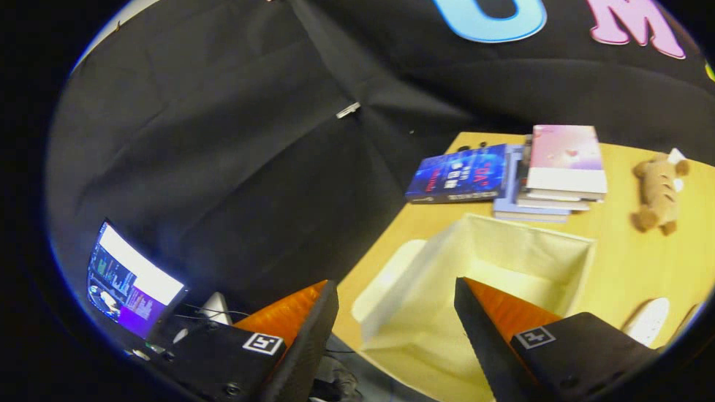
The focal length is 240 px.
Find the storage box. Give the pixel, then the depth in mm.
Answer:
[482, 275], 398 mm

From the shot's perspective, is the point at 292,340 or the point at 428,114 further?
the point at 428,114

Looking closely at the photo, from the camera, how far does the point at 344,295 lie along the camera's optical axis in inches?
21.86

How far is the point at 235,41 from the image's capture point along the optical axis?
614mm

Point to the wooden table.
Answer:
(624, 259)

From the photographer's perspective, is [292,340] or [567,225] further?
[567,225]

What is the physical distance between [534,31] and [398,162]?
0.868 m

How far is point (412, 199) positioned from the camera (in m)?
0.658

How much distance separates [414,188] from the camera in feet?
2.214

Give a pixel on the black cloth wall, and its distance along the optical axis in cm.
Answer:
(229, 134), 71.9 cm

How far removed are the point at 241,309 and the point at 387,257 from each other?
71.3 cm

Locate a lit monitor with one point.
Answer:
(131, 283)

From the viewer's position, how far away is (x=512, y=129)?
2.188ft

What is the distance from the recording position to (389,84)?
843 mm

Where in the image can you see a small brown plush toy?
[658, 193]

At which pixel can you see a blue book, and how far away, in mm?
[464,175], 566 mm

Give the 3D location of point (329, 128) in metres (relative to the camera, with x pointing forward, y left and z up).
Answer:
(0.930, 0.122, 0.334)

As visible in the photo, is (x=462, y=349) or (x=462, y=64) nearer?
(x=462, y=349)

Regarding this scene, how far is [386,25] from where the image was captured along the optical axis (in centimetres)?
60.0

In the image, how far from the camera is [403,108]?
0.904 meters

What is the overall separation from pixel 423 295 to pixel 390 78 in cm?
86.6

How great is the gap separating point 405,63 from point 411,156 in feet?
1.621

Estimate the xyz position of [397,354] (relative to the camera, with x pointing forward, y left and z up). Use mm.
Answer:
(304, -49, -283)
